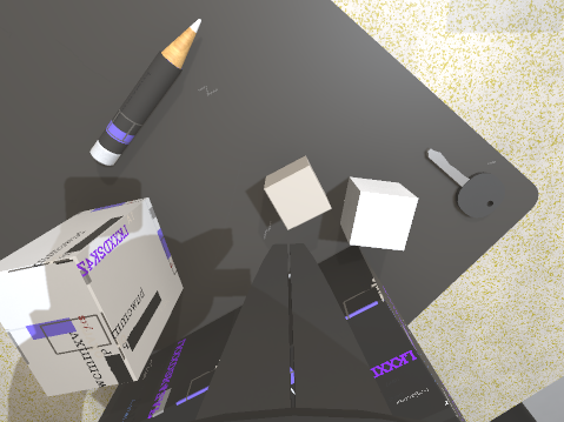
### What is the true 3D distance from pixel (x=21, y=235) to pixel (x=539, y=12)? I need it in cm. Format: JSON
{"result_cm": 32.7}

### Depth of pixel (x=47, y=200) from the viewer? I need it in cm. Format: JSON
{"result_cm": 20.6}

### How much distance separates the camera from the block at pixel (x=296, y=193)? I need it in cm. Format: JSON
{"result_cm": 17.4}

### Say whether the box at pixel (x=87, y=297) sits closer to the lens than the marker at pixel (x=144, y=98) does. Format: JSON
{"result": true}

